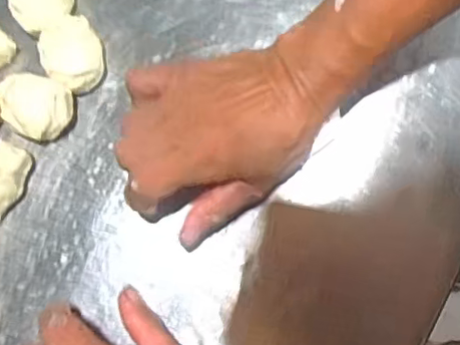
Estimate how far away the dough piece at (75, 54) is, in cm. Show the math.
Opposite edges: (53, 24), (93, 90)
Real size ≈ 5.3 cm
Size in pixels = √((93 − 53)² + (90 − 24)²) = 77 px
Focal length ≈ 590 px
Depth = focal length × real size / size in pixels = 590 × 5.3 / 77 = 40.6 cm
